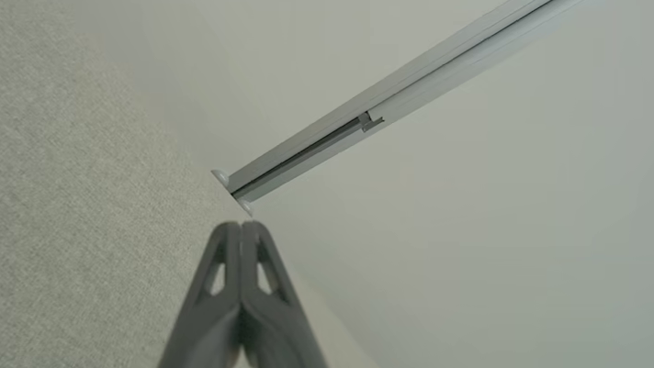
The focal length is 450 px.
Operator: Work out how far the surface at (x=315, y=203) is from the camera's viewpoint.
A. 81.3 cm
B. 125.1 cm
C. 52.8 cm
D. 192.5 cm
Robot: A
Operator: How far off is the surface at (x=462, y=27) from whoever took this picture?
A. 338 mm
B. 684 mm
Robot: B
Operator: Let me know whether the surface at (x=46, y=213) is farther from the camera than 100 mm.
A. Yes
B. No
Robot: A
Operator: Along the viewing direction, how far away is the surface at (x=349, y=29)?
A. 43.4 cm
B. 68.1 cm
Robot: B
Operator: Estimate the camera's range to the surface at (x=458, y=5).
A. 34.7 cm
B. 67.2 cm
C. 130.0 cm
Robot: B
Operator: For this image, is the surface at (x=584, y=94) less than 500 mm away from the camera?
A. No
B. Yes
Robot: A
